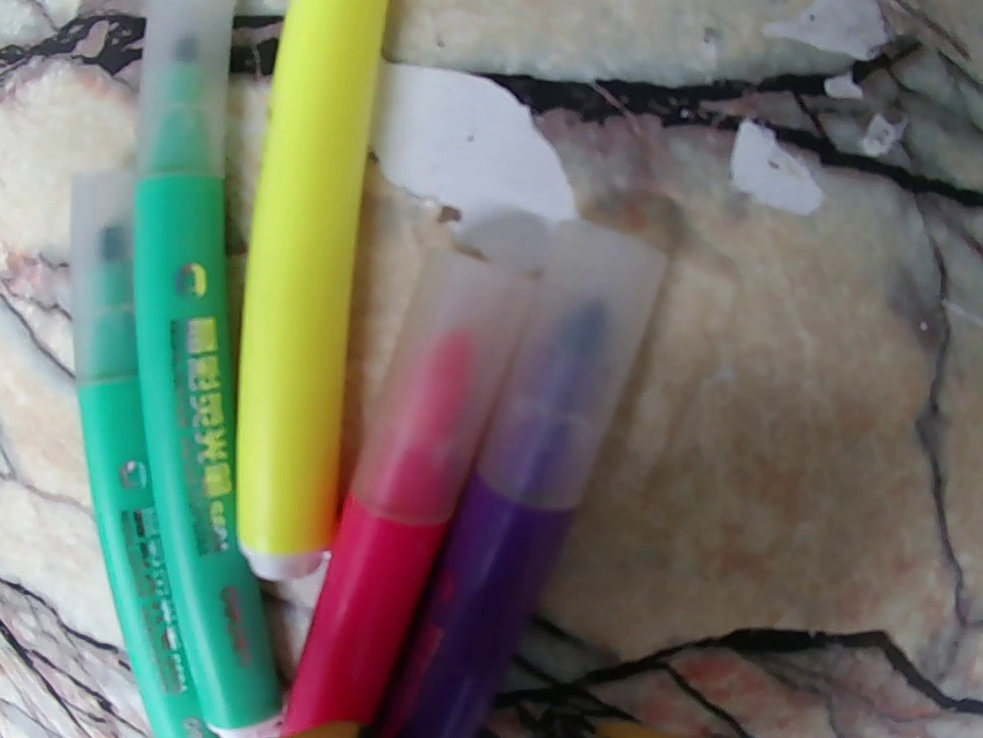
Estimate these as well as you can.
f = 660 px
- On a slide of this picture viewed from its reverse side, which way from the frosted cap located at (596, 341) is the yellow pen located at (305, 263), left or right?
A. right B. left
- A
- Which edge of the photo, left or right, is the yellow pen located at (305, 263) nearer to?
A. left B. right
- A
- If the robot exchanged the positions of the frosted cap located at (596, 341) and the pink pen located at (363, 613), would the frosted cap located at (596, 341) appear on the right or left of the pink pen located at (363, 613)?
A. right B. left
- B
